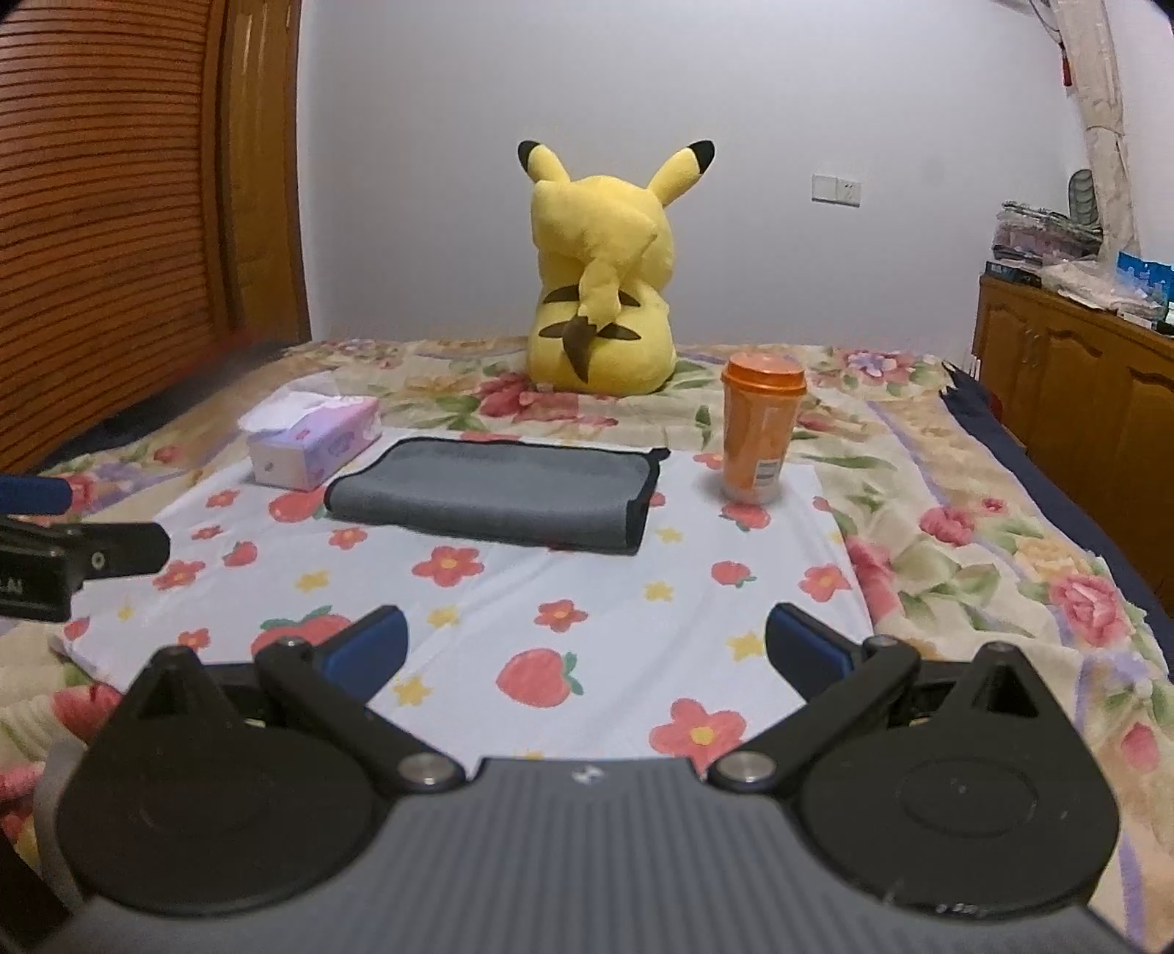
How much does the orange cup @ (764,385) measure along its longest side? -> about 144 millimetres
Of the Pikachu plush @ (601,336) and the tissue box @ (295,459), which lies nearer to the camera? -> the tissue box
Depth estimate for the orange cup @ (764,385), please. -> about 456 millimetres
